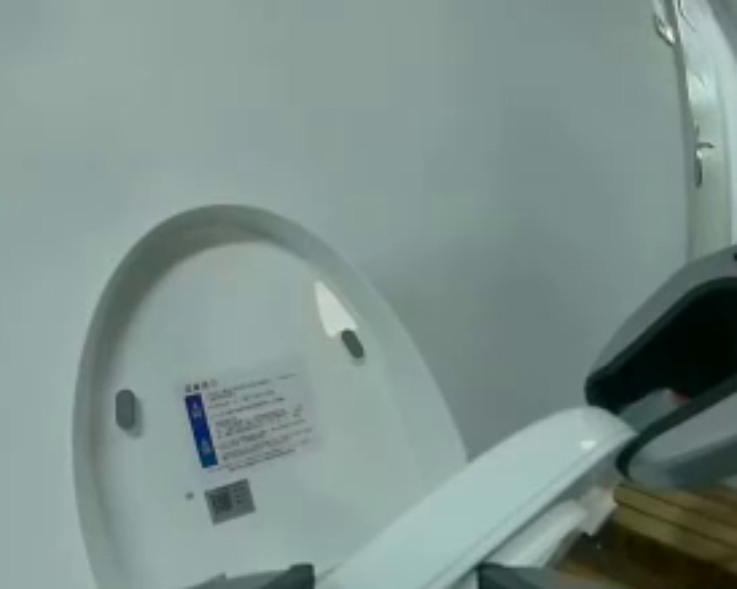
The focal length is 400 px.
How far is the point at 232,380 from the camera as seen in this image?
1.367ft

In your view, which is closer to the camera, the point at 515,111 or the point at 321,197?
the point at 321,197

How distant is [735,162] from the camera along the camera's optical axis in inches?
85.18

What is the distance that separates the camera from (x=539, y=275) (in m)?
0.85

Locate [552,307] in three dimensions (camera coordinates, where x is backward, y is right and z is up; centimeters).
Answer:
(-88.9, 42.4, -2.2)

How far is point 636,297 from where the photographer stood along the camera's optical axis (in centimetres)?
118.0

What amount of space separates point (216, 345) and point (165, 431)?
0.340 feet

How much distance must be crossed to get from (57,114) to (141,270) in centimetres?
20.8

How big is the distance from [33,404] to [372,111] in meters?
0.58

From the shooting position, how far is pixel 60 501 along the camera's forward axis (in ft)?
1.22

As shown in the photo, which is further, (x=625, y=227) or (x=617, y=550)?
(x=625, y=227)

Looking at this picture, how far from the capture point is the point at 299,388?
0.45m

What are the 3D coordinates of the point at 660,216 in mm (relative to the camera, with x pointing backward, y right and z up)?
(-1281, 1038, 315)

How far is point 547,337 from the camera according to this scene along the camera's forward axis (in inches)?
34.79

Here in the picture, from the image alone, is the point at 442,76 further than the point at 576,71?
No

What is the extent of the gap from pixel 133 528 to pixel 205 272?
27.6 cm

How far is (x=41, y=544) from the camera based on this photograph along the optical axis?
1.166 feet

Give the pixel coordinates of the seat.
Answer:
(469,501)
